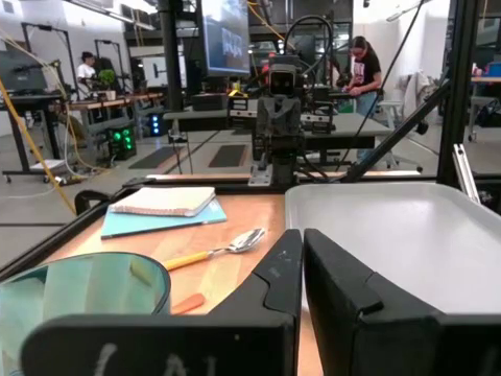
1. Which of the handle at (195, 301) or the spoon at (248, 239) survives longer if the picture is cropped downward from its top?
the handle
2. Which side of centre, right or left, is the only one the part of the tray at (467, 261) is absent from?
left
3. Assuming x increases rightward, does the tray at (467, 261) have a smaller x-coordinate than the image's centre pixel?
no
